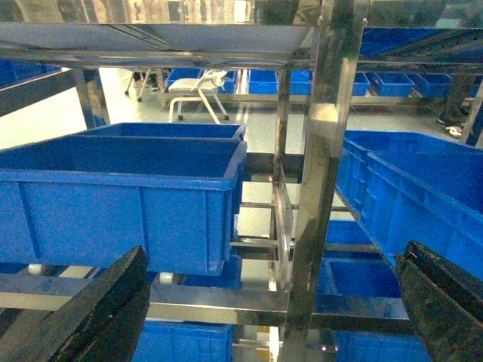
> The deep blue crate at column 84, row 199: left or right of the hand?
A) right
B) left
B)
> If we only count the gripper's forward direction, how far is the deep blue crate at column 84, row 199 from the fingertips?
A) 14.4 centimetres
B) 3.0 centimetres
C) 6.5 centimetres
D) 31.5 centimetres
D)
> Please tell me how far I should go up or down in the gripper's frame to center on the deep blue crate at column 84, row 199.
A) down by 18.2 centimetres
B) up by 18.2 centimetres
A)
